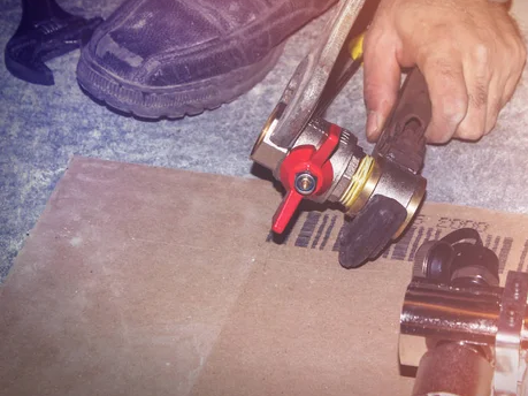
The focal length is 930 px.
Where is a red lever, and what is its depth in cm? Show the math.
Location: (312, 169)
Edge pixels: (273, 230), (336, 124)
Span in the image = √((336 - 273)² + (230 - 124)²) = 123 px
Physical span ≈ 7.0 cm
Depth = focal length · physical span / span in the image = 930 · 7.0 / 123 = 52.9 cm
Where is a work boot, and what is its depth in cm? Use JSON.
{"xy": [194, 40], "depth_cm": 62.4}
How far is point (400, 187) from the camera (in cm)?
54.6
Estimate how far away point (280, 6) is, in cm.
64.9
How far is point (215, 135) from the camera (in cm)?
65.0
